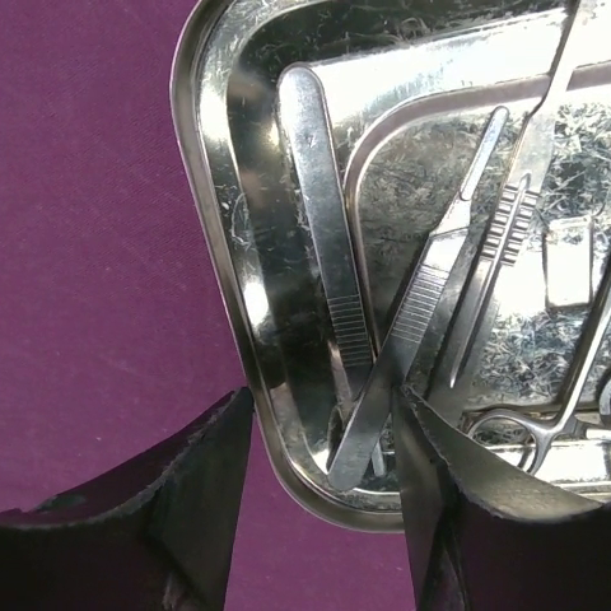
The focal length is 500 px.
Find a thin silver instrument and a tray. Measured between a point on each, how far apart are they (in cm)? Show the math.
Thin silver instrument: pixel (446, 241), depth ≈ 13.3 cm
Tray: pixel (414, 73), depth ≈ 11.8 cm
Offset in the image plane ≈ 4.0 cm
Depth offset = 13.3 - 11.8 = 1.5 cm
Straight-line distance = sqrt(offset in the image plane^2 + depth offset^2) = sqrt(4.0^2 + 1.5^2) = 4.3 cm
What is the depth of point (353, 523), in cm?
16.8
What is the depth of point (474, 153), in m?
0.12
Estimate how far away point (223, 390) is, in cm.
16.0
